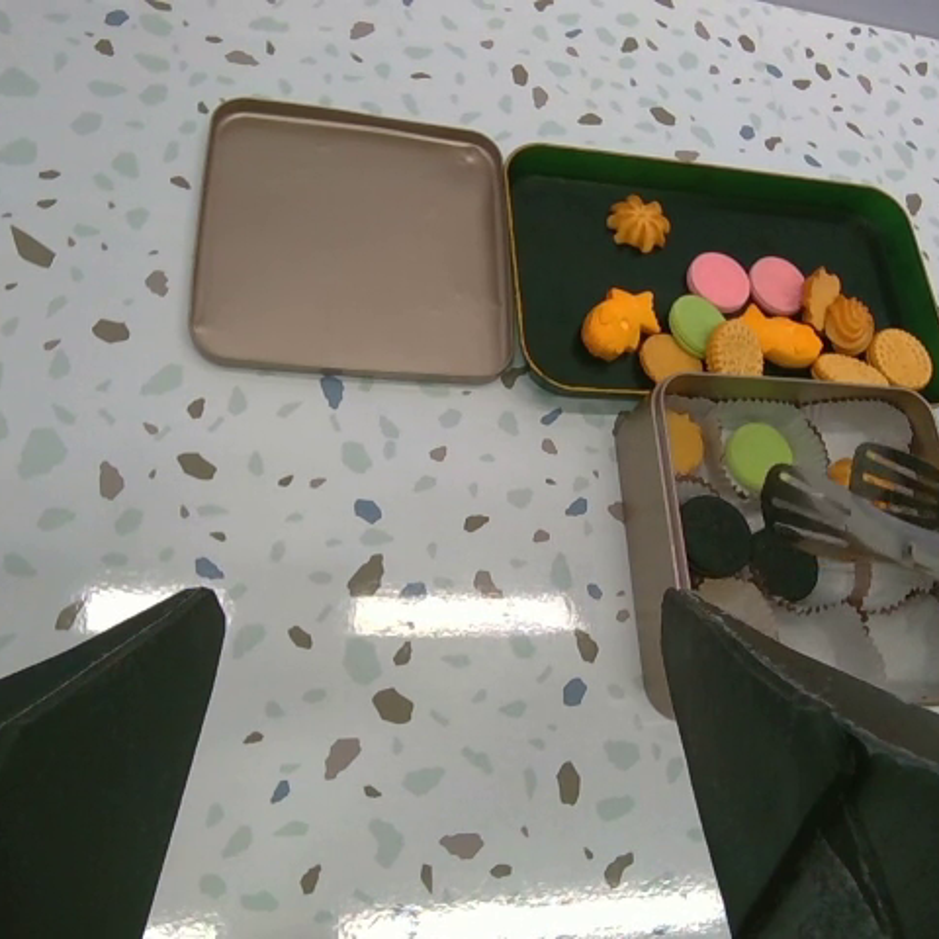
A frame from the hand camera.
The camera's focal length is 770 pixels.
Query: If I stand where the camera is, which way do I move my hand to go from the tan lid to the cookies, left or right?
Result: right
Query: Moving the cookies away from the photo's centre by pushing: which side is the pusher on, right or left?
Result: left
